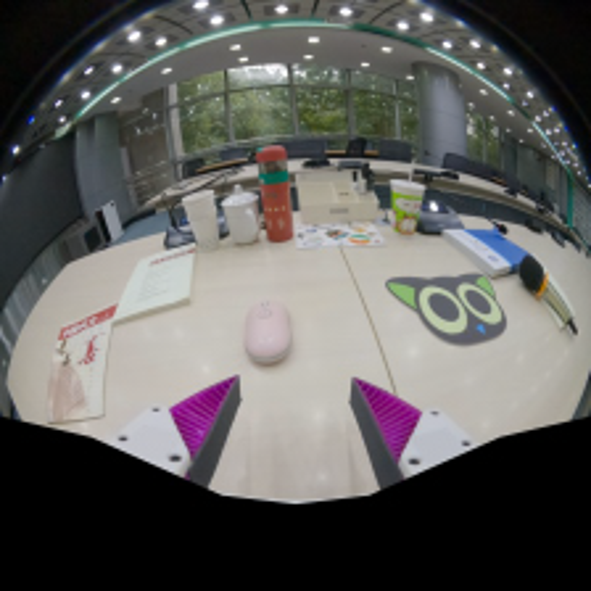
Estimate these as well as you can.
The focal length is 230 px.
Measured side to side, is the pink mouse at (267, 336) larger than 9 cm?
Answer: Nope
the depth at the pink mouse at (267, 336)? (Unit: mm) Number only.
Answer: 270
